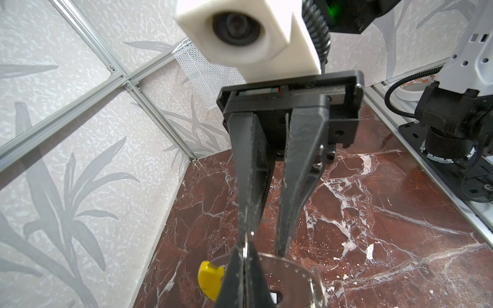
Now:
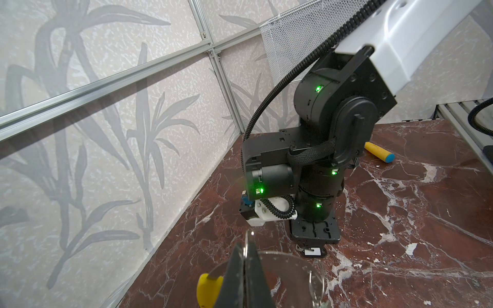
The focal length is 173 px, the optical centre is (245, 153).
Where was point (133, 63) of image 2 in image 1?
[7, 134]
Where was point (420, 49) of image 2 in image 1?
moved
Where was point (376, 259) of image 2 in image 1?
[345, 275]
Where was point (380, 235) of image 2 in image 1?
[342, 245]
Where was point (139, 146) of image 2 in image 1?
[50, 237]
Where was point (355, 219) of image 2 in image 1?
[318, 234]
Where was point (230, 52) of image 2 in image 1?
[151, 79]
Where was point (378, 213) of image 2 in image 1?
[335, 221]
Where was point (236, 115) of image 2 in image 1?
[179, 143]
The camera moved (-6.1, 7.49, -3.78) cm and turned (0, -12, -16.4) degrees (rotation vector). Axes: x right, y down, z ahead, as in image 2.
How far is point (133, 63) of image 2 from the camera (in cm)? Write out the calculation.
In image 1: (7, 134)
Lens distortion: small, but non-square pixels can throw off triangulation
Estimated depth ≈ 47.9 cm
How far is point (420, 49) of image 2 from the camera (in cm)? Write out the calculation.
In image 1: it moved, so can't triangulate
Estimated depth ≈ 14.5 cm
